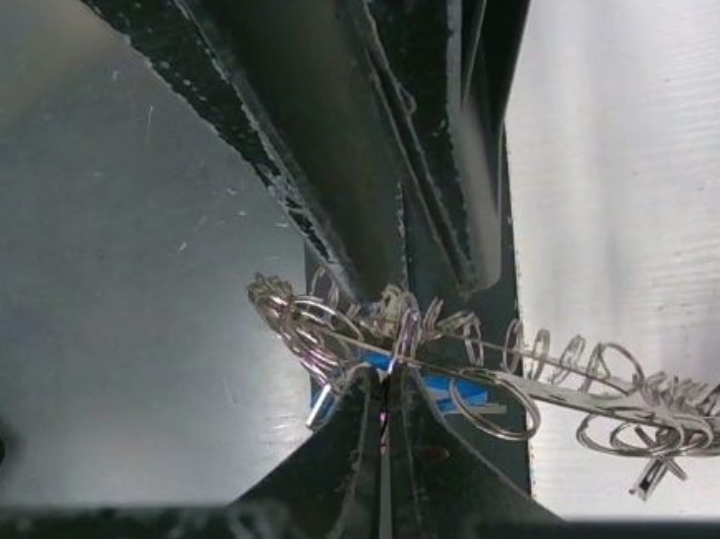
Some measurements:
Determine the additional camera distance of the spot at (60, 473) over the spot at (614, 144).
The gap is 167 millimeters.

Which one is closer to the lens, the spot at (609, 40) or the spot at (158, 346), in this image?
The spot at (609, 40) is closest.

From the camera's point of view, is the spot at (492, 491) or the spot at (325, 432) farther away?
Probably the spot at (325, 432).

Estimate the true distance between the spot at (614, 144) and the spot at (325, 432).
Roughly 295 millimeters.

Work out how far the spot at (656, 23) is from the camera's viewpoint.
Around 348 millimeters.

